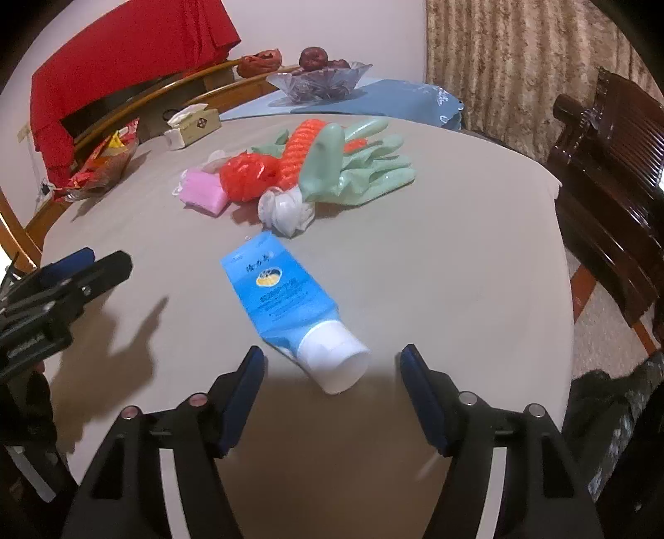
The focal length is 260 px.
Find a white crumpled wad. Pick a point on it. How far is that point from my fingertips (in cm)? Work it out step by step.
Where the fingertips would meet: pixel (334, 353), depth ≈ 12.9 cm
White crumpled wad: pixel (286, 207), depth ≈ 17.4 cm
Ahead = object depth - fingertip depth = 17.4 - 12.9 = 4.5 cm
Right of the fingertips ≈ -3.3 cm
Down from the fingertips ≈ -9.0 cm
Straight-line distance = √(ahead² + right² + down²) = √(4.5² + (-3.3)² + (-9.0)²) = 10.6 cm
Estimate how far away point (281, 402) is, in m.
0.12
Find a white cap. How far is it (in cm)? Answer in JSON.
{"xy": [333, 356], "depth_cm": 11.0}
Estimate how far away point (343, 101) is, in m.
0.47
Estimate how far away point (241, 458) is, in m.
0.10
